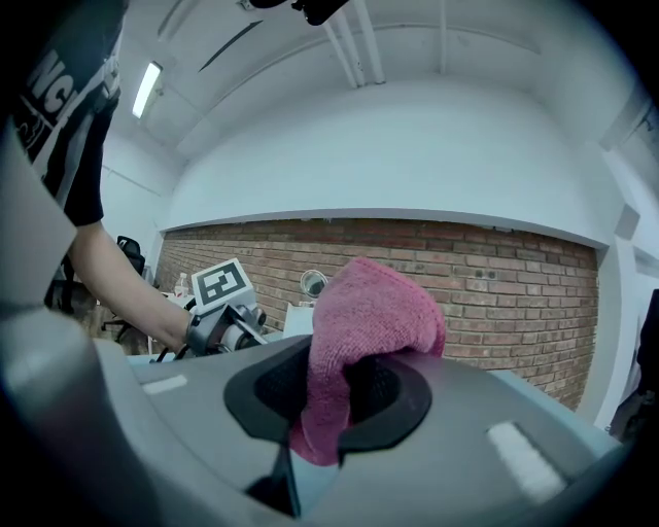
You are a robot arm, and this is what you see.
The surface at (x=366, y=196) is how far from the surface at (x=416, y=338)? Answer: The Euclidean distance from the surface at (x=416, y=338) to the surface at (x=366, y=196) measures 0.709 m.
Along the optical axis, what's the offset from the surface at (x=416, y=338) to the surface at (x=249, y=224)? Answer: From the viewpoint, the surface at (x=249, y=224) is farther than the surface at (x=416, y=338) by approximately 1.061 m.
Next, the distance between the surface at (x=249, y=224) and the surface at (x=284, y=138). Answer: A string stretched from the surface at (x=249, y=224) to the surface at (x=284, y=138) would measure 0.769 m.
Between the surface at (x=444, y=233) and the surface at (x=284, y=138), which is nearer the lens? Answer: For the surface at (x=284, y=138) versus the surface at (x=444, y=233), closer to the camera is the surface at (x=444, y=233).
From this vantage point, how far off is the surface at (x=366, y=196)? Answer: The range from the camera to the surface at (x=366, y=196) is 0.687 m.
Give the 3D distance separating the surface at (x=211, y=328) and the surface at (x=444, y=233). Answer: The actual distance between the surface at (x=211, y=328) and the surface at (x=444, y=233) is close to 0.862 m.
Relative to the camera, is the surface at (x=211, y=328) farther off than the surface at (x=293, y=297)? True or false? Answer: false
